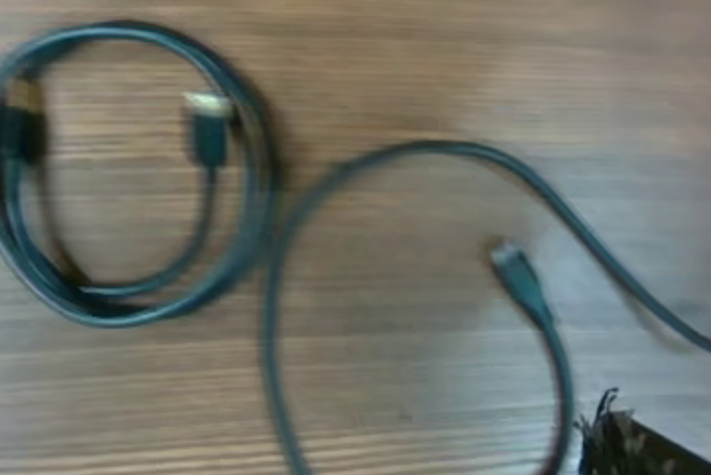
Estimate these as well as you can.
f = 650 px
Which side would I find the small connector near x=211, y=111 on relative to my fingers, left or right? Left.
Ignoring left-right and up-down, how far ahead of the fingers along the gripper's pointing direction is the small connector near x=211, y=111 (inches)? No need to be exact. 8 inches.
